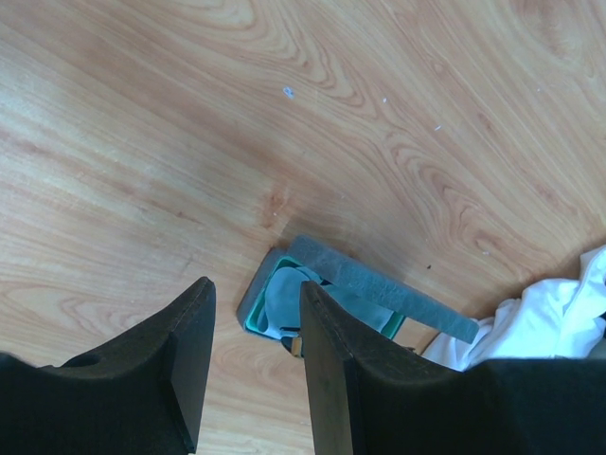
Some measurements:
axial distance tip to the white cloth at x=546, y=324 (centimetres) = 13.3
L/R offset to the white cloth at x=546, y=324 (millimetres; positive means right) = 318
